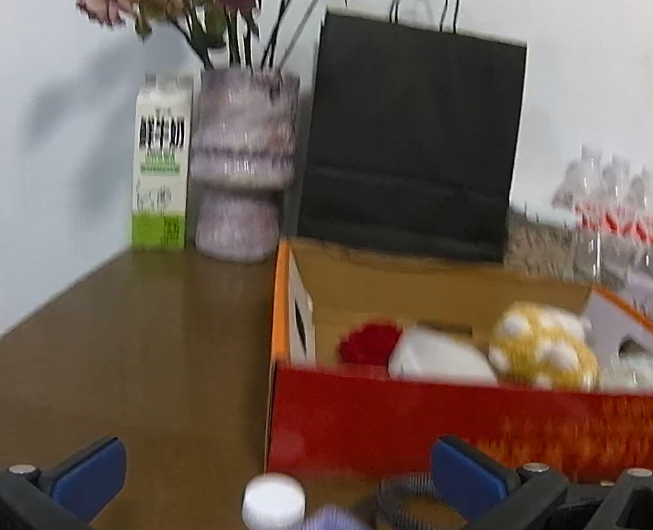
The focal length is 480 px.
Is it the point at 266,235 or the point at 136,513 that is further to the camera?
the point at 266,235

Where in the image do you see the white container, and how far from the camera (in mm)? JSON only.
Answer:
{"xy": [438, 357], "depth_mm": 294}

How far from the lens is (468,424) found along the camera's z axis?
22.5 cm

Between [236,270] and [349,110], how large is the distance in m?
0.237

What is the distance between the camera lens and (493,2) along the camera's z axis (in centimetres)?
61.0

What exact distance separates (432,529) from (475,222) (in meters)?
0.466

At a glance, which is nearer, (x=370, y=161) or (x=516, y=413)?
(x=516, y=413)

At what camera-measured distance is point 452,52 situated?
0.538m

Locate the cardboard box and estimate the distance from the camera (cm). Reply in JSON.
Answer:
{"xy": [477, 425], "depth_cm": 22.6}

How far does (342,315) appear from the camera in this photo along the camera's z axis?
0.452 meters

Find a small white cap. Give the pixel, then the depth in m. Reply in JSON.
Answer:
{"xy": [274, 503], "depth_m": 0.204}

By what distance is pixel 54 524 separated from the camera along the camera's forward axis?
64 millimetres

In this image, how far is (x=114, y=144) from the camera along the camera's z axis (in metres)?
0.684

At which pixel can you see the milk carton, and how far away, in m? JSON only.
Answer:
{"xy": [163, 181], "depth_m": 0.598}

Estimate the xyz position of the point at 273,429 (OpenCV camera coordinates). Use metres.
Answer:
(-0.025, 0.080, 0.222)

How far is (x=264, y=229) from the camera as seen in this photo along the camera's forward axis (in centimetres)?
61.4

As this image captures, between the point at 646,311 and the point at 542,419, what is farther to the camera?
the point at 646,311

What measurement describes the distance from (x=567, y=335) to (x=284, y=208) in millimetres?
403

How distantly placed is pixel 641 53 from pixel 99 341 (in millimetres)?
863

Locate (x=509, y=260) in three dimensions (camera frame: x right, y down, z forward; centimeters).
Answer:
(24.2, -1.0, 60.4)

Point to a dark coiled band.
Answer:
[403, 502]

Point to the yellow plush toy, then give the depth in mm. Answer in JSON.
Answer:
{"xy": [544, 351], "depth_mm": 339}

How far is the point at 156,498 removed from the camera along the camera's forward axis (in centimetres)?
20.8
